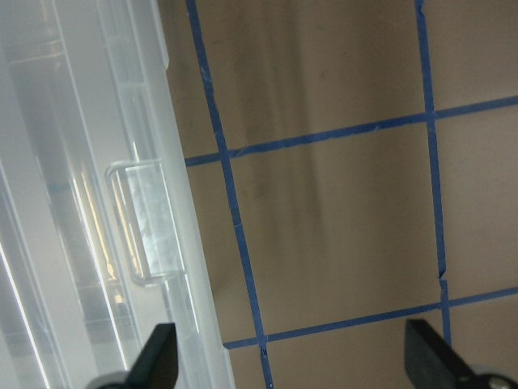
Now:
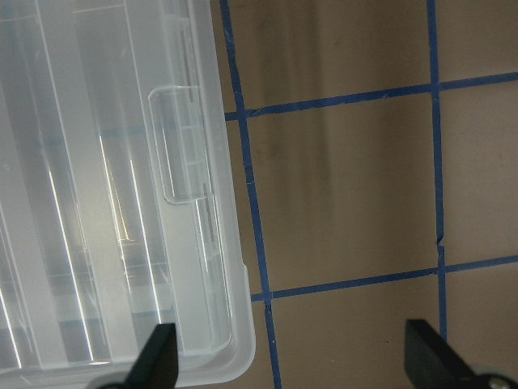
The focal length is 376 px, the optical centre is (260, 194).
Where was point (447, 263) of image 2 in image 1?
[450, 297]
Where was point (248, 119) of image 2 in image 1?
[232, 160]
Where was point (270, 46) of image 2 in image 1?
[251, 82]
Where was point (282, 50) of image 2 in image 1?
[263, 86]
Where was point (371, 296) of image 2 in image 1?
[372, 334]
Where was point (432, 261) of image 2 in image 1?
[435, 296]
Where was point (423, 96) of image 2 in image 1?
[418, 126]
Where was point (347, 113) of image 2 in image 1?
[337, 148]
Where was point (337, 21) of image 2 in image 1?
[322, 52]
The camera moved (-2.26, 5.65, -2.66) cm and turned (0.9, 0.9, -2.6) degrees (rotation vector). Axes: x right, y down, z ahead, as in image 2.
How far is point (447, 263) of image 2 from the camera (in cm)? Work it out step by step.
In image 1: (450, 297)
Lens distortion: small
With the camera's turn undone = (450, 297) rotated by (-0.9, -0.9, 2.6) degrees = (439, 311)
Shift in y = 311 − 263 = 48 px
Pixels from centre = 311 − 194 = 117 px
Depth = (focal length × move down − pixels from centre × move ahead) / shift = (376 × 5.65 − 117 × (-2.66)) / 48 = (2124.4 − (-311.22)) / 48 = 2435.62 / 48 = 50.7 cm
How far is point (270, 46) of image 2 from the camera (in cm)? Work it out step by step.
In image 1: (251, 82)
Lens distortion: small
With the camera's turn undone = (251, 82) rotated by (-0.9, -0.9, 2.6) degrees = (250, 88)
Shift in y = 88 − 46 = 42 px
Pixels from centre = 88 − 194 = -106 px
Depth = (focal length × move down − pixels from centre × move ahead) / shift = (376 × 5.65 − (-106) × (-2.66)) / 42 = (2124.4 − 281.96) / 42 = 1842.44 / 42 = 43.9 cm
